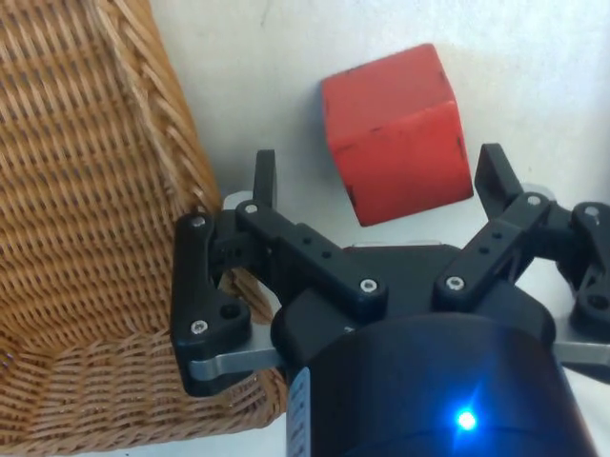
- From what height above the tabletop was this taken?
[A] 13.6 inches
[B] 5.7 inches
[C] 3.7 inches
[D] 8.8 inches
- [D] 8.8 inches
